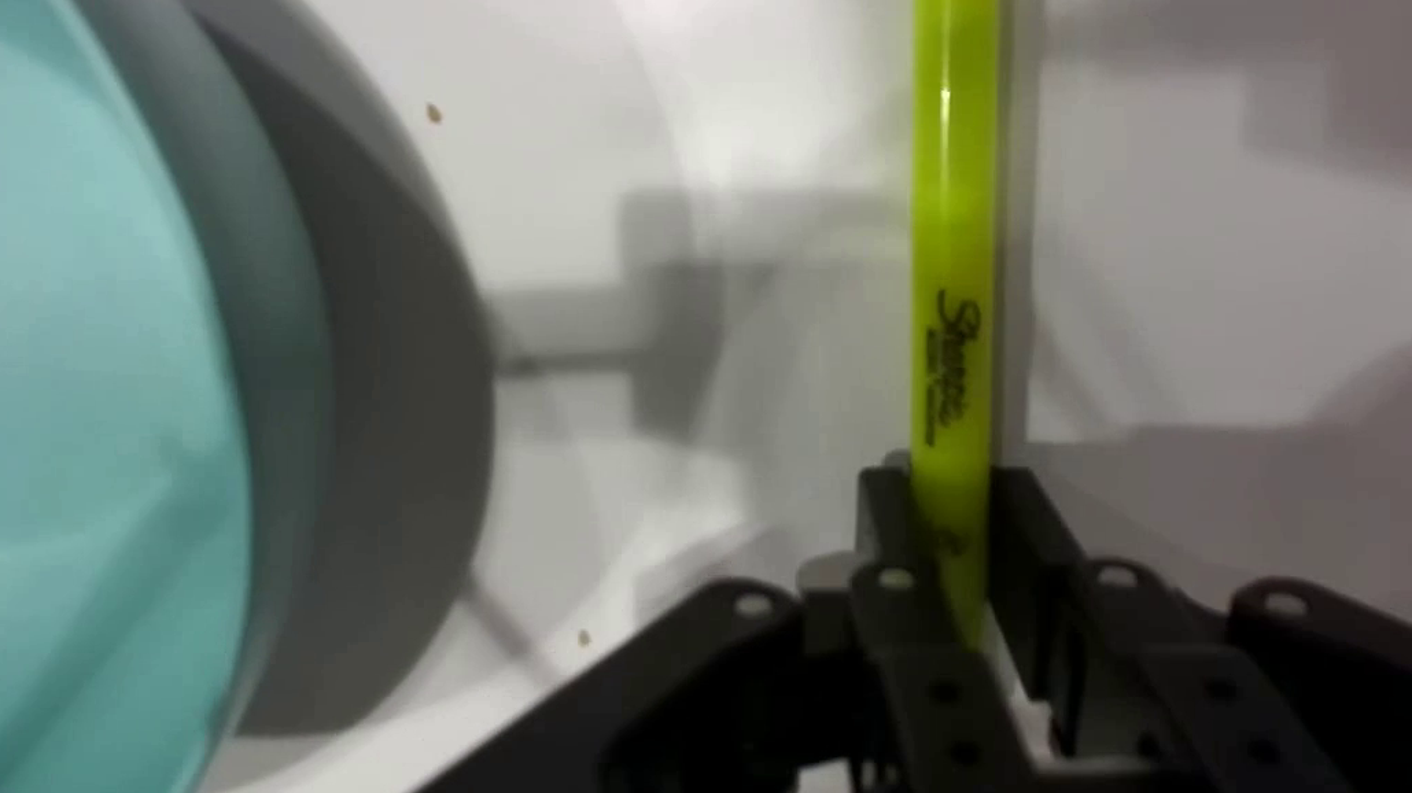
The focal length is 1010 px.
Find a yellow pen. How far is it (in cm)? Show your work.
Pixel: (957, 203)
Endpoints: (912, 288), (998, 289)
Span in pixels = √((998 − 912)² + (289 − 288)²) = 86 px
Actual span ≈ 1.3 cm
Depth = focal length × actual span / span in pixels = 1010 × 1.3 / 86 = 15.3 cm
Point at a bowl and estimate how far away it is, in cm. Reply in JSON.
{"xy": [40, 340], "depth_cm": 17.2}
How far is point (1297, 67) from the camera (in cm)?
16.1
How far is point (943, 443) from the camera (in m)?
0.16
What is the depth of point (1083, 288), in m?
0.17
